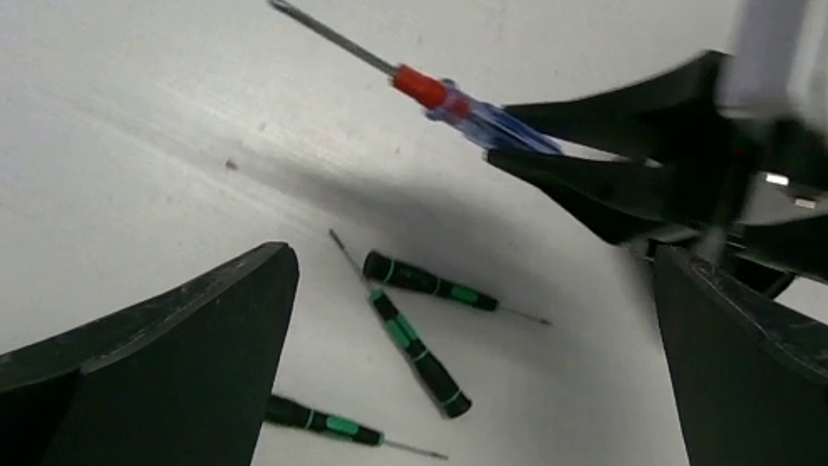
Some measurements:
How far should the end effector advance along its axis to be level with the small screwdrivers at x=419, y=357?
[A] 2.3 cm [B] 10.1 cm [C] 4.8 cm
[B]
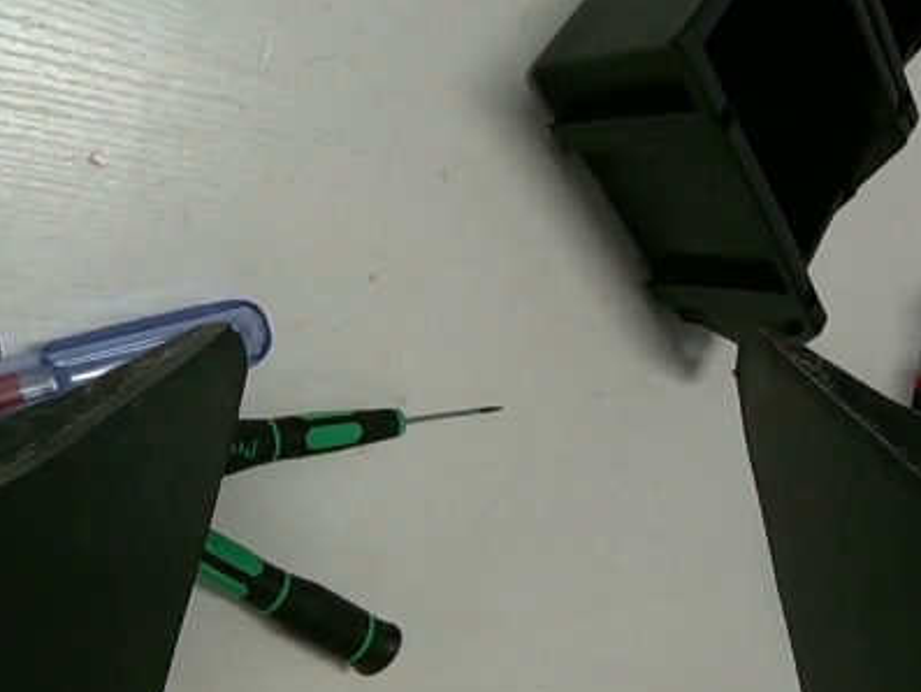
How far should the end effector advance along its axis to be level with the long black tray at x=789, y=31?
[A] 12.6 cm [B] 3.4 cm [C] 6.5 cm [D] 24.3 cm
[D]
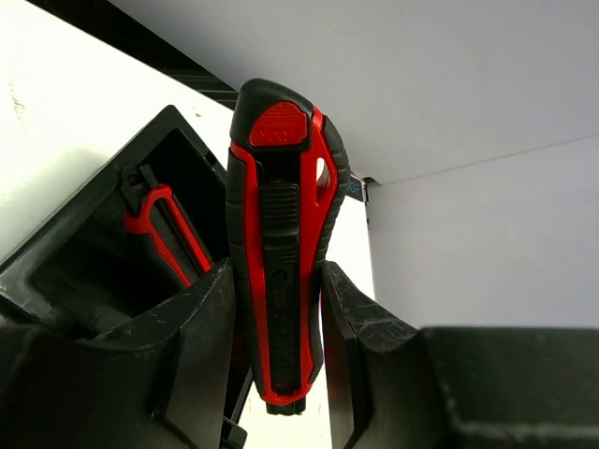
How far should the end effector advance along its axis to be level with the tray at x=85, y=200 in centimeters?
1.8 cm
